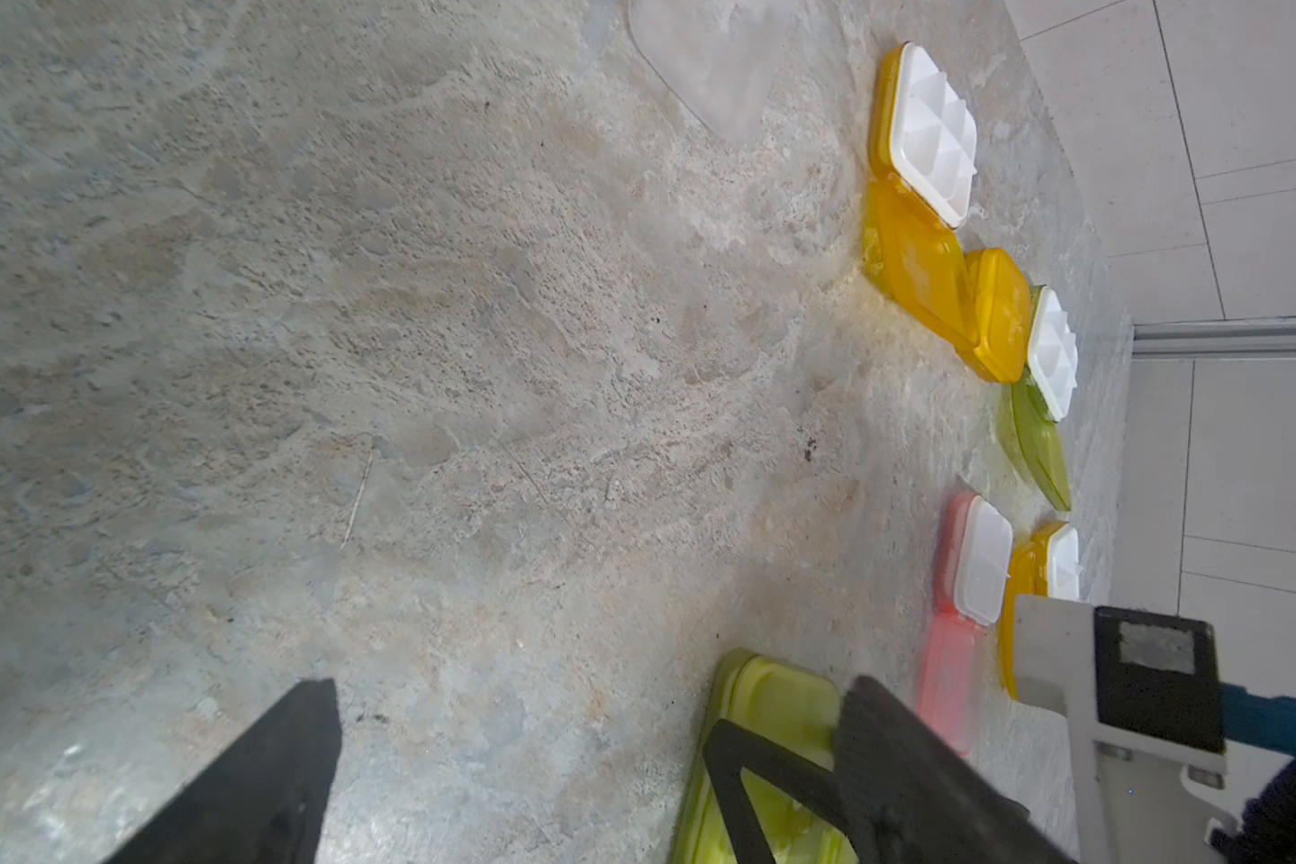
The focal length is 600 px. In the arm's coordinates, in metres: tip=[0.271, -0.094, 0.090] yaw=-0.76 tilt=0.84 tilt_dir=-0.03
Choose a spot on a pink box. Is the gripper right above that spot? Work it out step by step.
Pink box: pixel (983, 567)
Spot straight below the gripper: (397, 582)
Offset right in the image ≈ 0.345 m
Offset up in the image ≈ -0.054 m (measured parallel to the ground, though from here the point appears above the landing spot)
Image right, in the arm's axes = (cos(yaw), sin(yaw)) = (cos(-0.76), sin(-0.76)) = (0.725, -0.689)
Image up, in the arm's axes = (-sin(yaw), cos(yaw)) = (0.689, 0.725)
Move = offset right * image right + offset up * image up = 0.345 * (0.725, -0.689) + (-0.054) * (0.689, 0.725) = (0.213, -0.277) m
Target = tip + move = (0.271, -0.094) + (0.213, -0.277) = (0.484, -0.371) m
Length of the move = sqrt(0.213^2 + (-0.277)^2) = 0.349 m
Lined up (within 0.02 m)? 0.349 >= 0.02, so no
